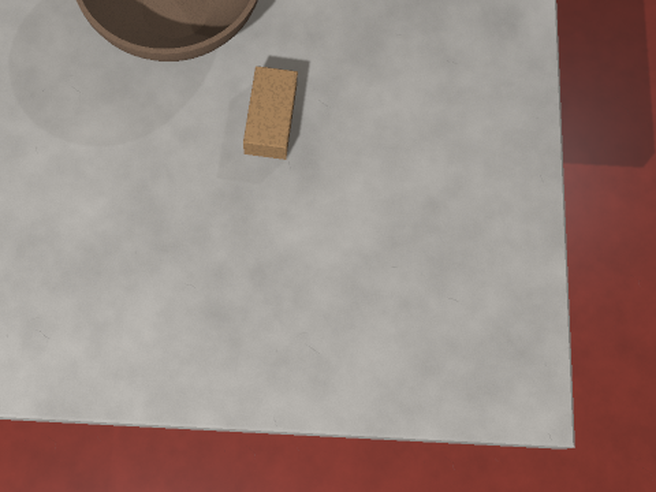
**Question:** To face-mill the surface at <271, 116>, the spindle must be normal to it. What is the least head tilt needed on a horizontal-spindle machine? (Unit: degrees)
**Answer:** 90

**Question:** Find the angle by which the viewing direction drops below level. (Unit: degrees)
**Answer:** 74

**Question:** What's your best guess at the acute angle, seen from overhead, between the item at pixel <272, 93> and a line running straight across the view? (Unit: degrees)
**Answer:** 83

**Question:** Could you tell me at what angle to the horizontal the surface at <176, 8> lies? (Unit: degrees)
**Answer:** 0

